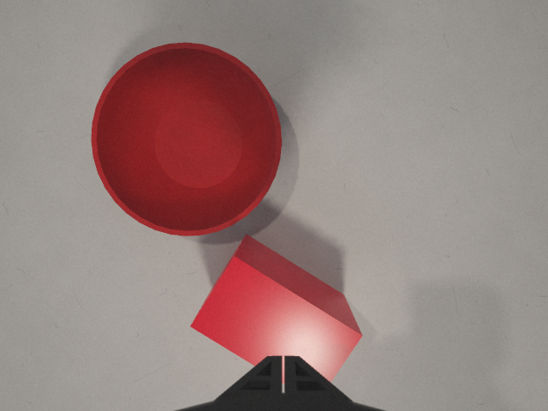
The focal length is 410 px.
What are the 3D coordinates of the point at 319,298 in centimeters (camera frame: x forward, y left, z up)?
(22.1, -2.5, -5.1)

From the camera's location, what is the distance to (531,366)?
0.268 metres

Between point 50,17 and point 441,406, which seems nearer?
point 50,17

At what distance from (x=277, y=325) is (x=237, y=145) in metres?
0.112

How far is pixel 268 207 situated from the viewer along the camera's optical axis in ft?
0.858

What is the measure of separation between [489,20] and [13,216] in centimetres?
32.3

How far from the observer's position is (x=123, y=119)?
23.9 cm

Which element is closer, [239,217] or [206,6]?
[239,217]

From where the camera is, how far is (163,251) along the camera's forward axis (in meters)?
0.266

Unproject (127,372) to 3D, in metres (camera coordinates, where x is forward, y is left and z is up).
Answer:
(0.276, 0.099, -0.113)

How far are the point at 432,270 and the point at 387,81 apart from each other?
124 mm

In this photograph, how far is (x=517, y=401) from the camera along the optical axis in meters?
0.271

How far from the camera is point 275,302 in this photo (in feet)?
0.666

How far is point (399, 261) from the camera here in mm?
263

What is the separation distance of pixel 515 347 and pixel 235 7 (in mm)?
282

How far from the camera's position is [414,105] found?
9.94 inches

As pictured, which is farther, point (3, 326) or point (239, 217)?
point (3, 326)
